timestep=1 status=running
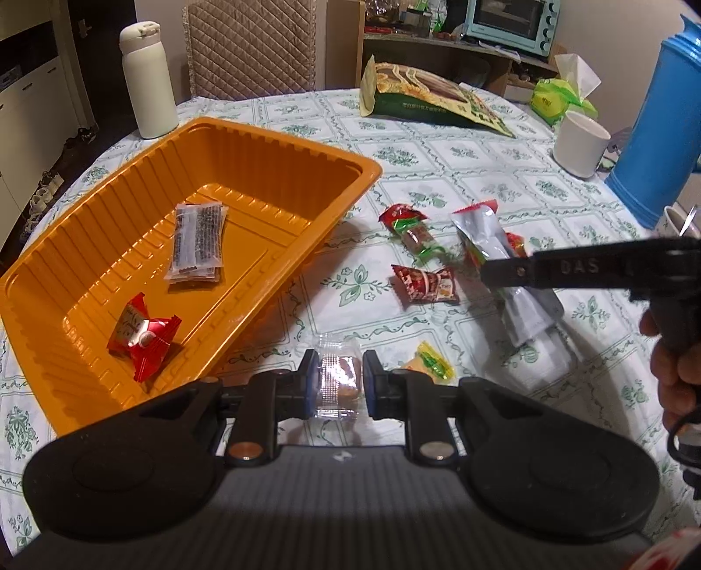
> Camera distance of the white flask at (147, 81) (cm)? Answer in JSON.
{"value_cm": 34.2}
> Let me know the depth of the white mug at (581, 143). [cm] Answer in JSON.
{"value_cm": 35.0}
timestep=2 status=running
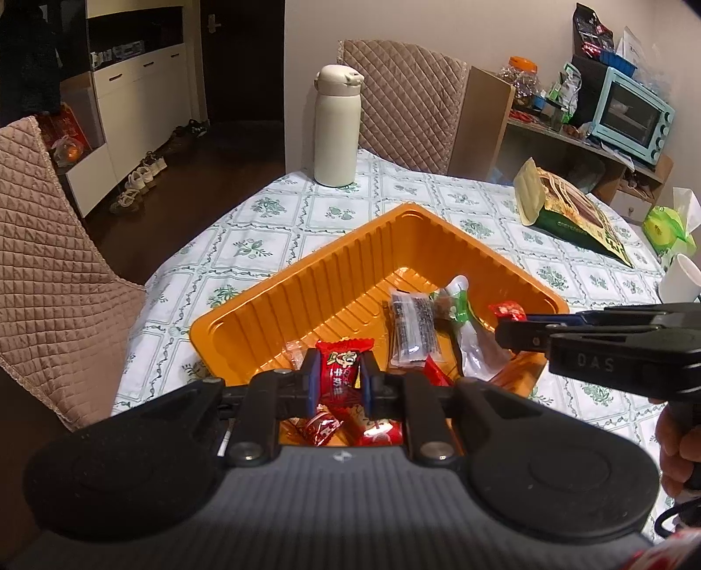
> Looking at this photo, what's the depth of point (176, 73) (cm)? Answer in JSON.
{"value_cm": 207.2}
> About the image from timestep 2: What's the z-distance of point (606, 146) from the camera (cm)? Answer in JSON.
{"value_cm": 84.4}
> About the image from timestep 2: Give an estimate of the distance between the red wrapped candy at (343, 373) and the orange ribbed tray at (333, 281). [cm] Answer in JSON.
{"value_cm": 17.1}
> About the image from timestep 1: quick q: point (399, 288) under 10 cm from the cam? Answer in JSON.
{"value": false}
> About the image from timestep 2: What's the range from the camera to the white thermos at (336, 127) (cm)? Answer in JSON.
{"value_cm": 43.6}
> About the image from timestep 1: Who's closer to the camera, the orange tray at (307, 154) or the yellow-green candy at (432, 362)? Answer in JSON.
{"value": "yellow-green candy"}
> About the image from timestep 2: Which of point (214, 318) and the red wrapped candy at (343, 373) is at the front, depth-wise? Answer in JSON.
{"value": "red wrapped candy at (343, 373)"}
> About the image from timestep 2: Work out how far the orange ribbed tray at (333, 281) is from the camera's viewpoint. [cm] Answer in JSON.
{"value_cm": 30.4}
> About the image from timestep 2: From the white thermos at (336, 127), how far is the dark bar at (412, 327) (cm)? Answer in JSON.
{"value_cm": 30.8}
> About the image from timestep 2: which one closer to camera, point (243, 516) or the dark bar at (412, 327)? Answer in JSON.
{"value": "point (243, 516)"}
